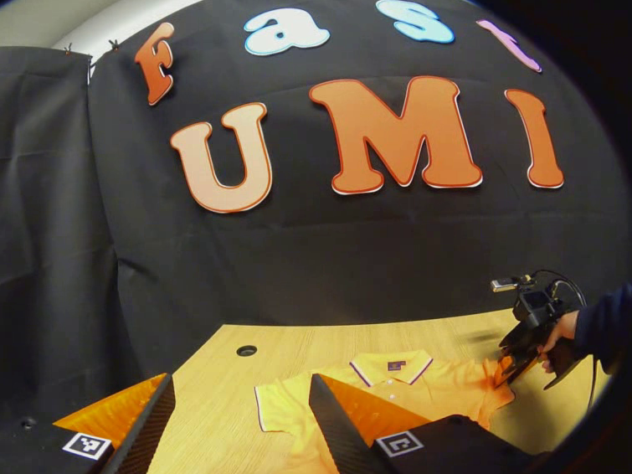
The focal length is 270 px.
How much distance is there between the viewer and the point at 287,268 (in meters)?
0.695

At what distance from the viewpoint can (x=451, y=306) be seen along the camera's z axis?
0.667m

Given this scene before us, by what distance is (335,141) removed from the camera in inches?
23.81

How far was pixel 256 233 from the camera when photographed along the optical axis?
683mm

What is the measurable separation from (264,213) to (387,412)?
0.616 m

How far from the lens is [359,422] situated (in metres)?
0.087

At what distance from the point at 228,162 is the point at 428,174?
49.8cm

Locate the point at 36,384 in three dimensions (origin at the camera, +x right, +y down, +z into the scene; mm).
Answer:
(-844, 531, 354)

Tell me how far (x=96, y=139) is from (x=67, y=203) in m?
0.295

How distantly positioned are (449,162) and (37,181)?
3.906 ft

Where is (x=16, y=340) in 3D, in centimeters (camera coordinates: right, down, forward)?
(-86.5, 33.8, 34.7)

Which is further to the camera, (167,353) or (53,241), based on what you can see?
(167,353)

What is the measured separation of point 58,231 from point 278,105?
2.636ft

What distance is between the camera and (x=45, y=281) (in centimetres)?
49.3

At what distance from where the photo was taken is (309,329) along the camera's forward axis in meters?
0.719

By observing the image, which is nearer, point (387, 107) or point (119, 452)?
point (119, 452)

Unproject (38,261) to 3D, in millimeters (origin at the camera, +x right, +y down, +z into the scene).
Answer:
(-828, 59, 483)

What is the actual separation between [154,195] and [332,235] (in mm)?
550

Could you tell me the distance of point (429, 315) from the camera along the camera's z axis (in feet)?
2.239

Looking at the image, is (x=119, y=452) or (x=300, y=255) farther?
(x=300, y=255)

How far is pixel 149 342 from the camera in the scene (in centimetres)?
76.6
